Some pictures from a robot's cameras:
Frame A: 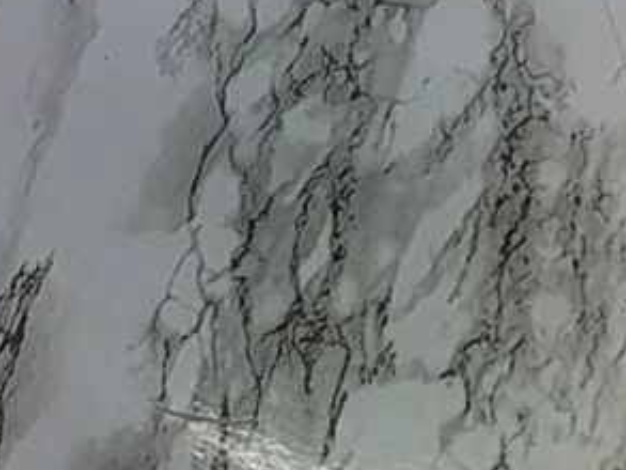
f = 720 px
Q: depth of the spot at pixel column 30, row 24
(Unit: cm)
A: 26.6
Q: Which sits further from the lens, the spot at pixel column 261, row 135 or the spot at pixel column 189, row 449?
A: spot at pixel column 261, row 135
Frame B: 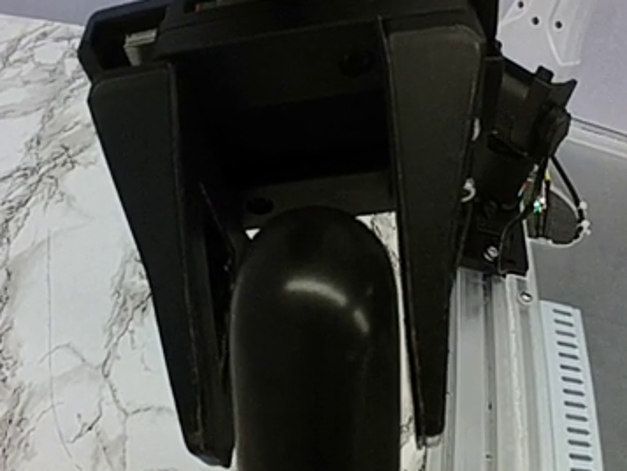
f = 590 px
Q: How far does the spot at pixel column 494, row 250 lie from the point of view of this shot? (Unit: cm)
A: 46.9
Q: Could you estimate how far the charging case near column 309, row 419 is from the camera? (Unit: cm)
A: 7.6
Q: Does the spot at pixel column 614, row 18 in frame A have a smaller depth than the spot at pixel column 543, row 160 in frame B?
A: yes
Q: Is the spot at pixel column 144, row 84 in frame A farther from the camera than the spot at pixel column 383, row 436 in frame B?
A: yes
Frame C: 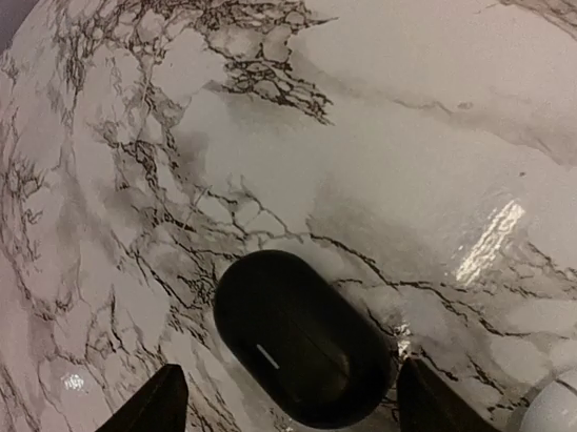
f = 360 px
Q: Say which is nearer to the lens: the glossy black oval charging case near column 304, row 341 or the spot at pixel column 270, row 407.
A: glossy black oval charging case near column 304, row 341
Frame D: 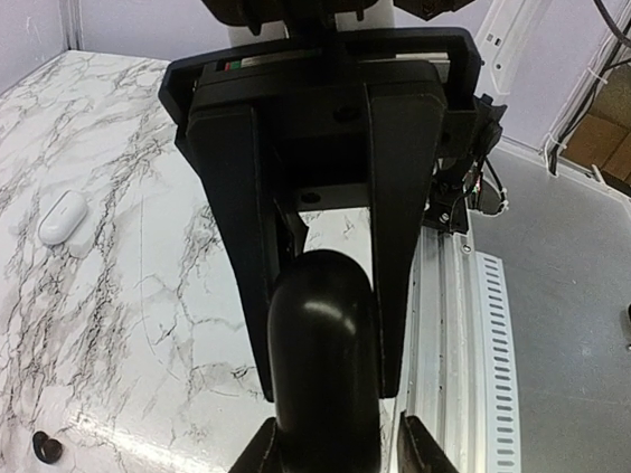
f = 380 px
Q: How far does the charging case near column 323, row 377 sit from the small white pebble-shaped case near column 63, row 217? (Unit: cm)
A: 35.6
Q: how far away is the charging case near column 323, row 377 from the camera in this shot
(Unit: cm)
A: 7.4
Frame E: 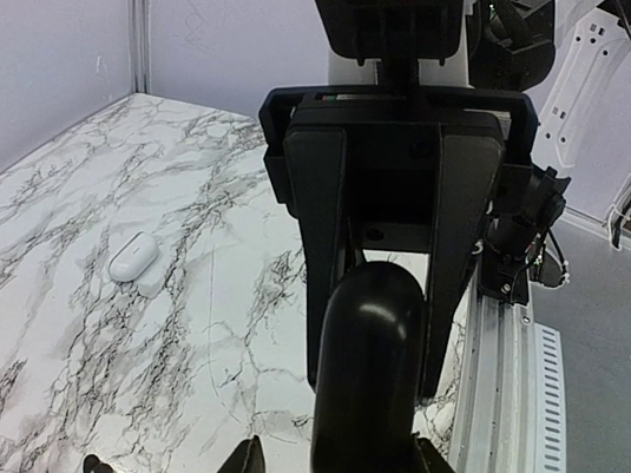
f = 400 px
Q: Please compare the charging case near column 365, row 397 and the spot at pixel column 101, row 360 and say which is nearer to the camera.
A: charging case near column 365, row 397
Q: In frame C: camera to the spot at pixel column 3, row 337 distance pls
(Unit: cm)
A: 21.0
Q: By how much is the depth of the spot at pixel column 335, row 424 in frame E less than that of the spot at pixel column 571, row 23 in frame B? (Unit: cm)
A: 30.6
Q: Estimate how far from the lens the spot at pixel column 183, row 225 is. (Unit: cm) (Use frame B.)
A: 10.7
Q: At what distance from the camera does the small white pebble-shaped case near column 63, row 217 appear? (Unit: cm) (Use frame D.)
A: 32.0
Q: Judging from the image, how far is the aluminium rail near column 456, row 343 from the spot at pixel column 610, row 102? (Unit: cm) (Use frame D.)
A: 250.0
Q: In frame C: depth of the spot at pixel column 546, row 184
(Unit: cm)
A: 10.3
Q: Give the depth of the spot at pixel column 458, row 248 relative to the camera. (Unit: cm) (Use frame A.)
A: 18.8
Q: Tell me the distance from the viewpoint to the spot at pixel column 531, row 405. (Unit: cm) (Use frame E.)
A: 33.2
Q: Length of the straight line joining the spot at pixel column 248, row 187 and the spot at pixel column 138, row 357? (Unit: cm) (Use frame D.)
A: 24.7
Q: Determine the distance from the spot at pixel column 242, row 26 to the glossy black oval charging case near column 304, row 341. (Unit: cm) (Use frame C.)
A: 16.2
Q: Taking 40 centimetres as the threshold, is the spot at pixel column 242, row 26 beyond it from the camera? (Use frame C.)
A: no
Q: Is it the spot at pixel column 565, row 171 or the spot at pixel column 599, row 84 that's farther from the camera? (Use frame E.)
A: spot at pixel column 565, row 171
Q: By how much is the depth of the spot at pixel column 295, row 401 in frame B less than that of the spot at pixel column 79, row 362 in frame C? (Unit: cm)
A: 9.3
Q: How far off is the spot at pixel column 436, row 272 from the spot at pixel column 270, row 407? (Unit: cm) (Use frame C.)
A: 7.8
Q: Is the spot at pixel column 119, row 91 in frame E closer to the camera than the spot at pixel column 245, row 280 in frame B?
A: no
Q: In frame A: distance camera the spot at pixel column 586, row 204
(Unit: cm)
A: 18.8
